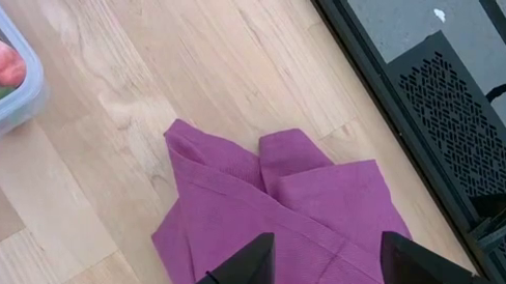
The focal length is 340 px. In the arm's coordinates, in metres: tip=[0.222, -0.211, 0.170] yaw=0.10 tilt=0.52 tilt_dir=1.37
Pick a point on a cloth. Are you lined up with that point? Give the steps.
Cloth: pixel (293, 223)
Spot straight below the gripper: (272, 239)
Gap right in the image: about 0.012 m
Gap up in the image: about 0.012 m
Image right, in the arm's axes = (cos(yaw), sin(yaw)) = (cos(0.10), sin(0.10)) = (0.995, 0.100)
Image up, in the arm's axes = (-sin(yaw), cos(yaw)) = (-0.100, 0.995)
Move = gap right * image right + gap up * image up = 0.012 * (0.995, 0.100) + 0.012 * (-0.100, 0.995) = (0.011, 0.013) m
Target = tip + move = (0.222, -0.211) + (0.011, 0.013) = (0.233, -0.198) m
Length of the move = sqrt(0.011^2 + 0.013^2) = 0.017 m
Lined up (within 0.02 m)? 0.017 < 0.02, so yes
